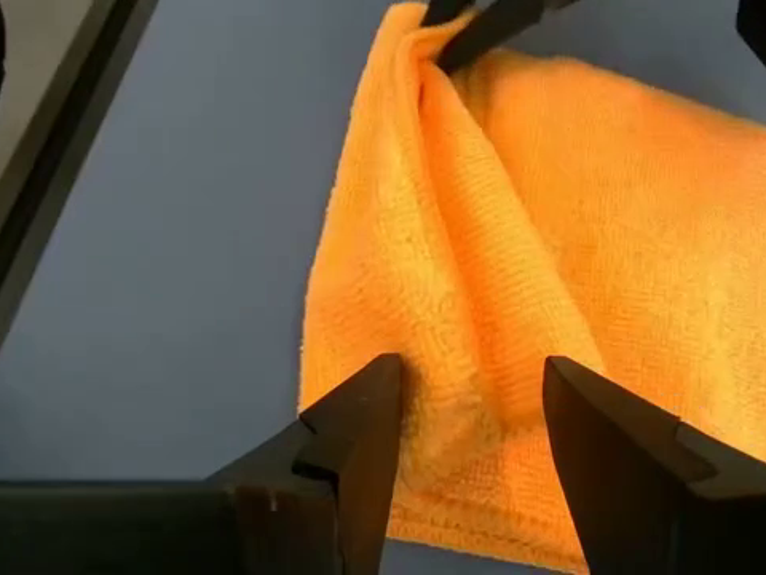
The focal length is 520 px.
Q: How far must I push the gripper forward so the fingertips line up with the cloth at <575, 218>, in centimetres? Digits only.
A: 6.9
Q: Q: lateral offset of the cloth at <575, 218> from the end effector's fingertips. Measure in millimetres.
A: 40 right
